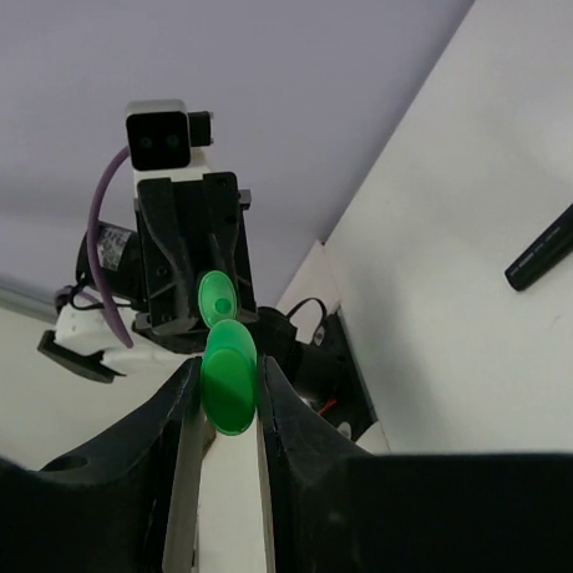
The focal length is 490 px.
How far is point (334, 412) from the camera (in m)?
0.550
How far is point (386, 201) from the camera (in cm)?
63.0
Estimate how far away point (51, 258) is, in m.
0.785
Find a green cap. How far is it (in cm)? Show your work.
Location: (217, 299)
Edges: (198, 303), (234, 291)
Size in the image = √((234 − 198)² + (303 − 291)²) = 38 px
Actual size ≈ 1.8 cm
Depth = focal length × actual size ÷ size in the image = 490 × 1.8 ÷ 38 = 23.2 cm
